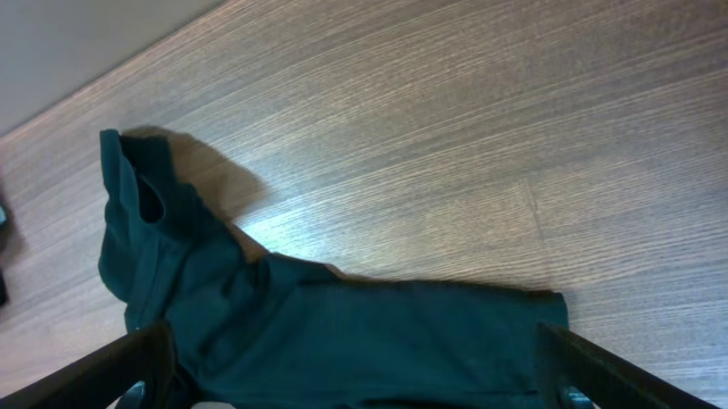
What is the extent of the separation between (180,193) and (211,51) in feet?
0.535

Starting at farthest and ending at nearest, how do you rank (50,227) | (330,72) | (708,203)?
1. (50,227)
2. (330,72)
3. (708,203)

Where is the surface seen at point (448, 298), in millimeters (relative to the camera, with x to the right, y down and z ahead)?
(82, 88, 341)

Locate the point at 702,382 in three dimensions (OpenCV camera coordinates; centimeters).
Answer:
(26.8, 14.0, 28.7)

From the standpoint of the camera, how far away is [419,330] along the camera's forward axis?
350 mm

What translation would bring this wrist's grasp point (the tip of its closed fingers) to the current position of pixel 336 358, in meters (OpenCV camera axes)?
(-0.025, 0.123, 0.280)

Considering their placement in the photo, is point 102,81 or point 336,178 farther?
point 102,81

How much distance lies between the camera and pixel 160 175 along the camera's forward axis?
1.331 feet

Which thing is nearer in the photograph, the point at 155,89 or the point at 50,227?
the point at 155,89

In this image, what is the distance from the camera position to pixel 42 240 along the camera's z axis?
50.7 centimetres

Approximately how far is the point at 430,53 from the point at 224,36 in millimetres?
230

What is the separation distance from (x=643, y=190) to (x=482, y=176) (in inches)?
4.90

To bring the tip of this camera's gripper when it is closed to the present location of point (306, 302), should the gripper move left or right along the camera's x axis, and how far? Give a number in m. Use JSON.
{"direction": "left", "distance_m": 0.054}

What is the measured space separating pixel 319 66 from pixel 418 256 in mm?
214

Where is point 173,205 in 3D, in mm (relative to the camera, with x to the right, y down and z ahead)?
(-196, 2, 385)

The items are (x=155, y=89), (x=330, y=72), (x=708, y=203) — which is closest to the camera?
(x=708, y=203)

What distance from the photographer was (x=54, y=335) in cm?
50.7

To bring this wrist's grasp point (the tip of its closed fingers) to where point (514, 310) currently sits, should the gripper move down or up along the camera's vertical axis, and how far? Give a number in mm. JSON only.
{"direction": "down", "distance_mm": 60}

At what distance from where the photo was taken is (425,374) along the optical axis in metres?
0.349

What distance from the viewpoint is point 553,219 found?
0.315 meters

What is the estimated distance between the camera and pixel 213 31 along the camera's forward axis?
0.411 m

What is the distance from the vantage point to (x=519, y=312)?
0.322m

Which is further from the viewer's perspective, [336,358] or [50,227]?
[50,227]

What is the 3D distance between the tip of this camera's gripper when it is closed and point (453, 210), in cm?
26.1

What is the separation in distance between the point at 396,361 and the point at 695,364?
240 mm

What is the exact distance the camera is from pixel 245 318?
0.380 m

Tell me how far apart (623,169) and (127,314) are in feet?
1.718
